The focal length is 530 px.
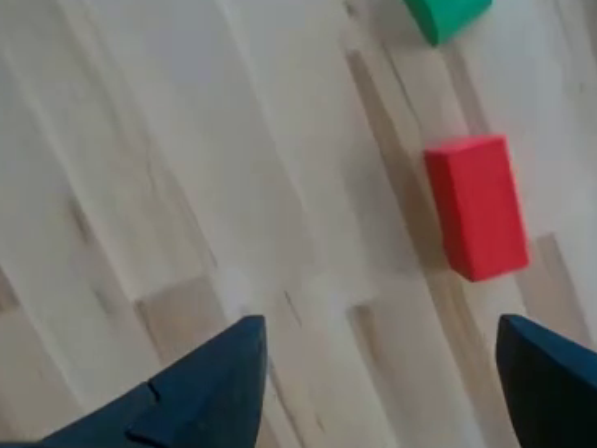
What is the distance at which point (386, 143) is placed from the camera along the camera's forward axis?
24.9cm

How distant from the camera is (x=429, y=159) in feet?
0.800

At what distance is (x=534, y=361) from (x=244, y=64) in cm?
19.2

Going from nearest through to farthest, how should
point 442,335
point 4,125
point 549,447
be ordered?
1. point 549,447
2. point 4,125
3. point 442,335

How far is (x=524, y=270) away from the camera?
0.862 ft

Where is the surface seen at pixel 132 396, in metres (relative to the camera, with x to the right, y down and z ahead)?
(-0.022, 0.023, 0.071)

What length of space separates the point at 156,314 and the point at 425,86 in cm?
16.6

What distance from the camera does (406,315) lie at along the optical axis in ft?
0.860

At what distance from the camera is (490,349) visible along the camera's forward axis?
268 millimetres

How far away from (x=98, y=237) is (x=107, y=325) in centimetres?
4.2

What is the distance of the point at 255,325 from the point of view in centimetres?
10.1

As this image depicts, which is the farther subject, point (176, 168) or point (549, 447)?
point (176, 168)

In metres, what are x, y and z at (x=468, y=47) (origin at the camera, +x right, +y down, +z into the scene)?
(0.080, -0.083, 0.245)

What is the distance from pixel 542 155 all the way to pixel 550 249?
4.9cm

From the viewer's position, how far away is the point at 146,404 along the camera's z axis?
69 mm

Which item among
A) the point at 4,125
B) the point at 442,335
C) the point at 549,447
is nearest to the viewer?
the point at 549,447

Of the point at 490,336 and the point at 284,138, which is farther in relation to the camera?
the point at 490,336

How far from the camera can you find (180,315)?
25.4 cm

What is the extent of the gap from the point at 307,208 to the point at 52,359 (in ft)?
0.456

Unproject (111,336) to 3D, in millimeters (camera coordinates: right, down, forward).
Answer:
(-88, 53, 253)

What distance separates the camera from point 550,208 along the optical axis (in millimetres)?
259

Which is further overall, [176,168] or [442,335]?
[442,335]

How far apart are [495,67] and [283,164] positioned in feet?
0.365
